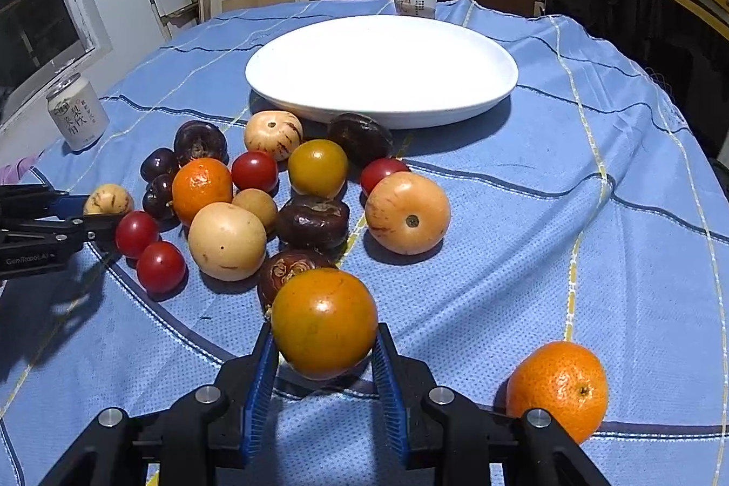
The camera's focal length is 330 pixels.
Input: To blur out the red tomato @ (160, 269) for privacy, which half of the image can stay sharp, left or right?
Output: Right.
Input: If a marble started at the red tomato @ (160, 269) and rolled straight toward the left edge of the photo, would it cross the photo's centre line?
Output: No.
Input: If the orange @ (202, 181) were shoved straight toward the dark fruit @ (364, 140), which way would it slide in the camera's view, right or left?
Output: Right.
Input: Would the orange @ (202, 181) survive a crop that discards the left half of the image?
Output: No.
